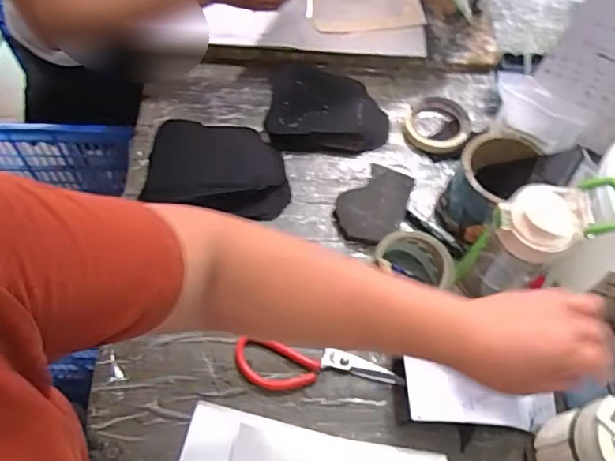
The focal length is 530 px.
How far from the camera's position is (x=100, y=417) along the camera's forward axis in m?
0.568

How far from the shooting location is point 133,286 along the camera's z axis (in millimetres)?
319

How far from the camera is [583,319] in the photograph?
41.2 centimetres

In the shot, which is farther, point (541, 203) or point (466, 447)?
point (466, 447)

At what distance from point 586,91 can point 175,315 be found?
0.551m

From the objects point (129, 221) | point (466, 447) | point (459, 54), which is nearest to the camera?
point (129, 221)

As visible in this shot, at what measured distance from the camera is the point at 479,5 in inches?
35.23

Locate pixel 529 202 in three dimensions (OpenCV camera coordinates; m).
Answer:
(0.205, -0.026, 0.495)

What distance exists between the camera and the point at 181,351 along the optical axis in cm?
61.1

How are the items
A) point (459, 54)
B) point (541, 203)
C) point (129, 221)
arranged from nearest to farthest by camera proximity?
point (129, 221), point (541, 203), point (459, 54)

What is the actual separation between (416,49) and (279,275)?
1.855 ft

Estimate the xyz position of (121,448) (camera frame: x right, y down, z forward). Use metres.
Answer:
(-0.194, 0.227, 0.556)

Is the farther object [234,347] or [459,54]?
[459,54]

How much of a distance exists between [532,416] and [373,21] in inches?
24.10

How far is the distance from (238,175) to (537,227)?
0.370 metres

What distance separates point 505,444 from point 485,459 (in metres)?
0.028

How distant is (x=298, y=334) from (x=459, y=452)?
0.283m

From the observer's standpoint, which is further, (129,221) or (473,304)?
(473,304)

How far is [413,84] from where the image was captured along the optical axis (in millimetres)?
842

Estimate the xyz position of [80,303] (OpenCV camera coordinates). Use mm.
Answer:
(-123, 40, 290)

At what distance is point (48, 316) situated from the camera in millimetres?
273

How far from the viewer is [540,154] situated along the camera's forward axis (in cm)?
65.5

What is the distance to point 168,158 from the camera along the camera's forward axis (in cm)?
69.8
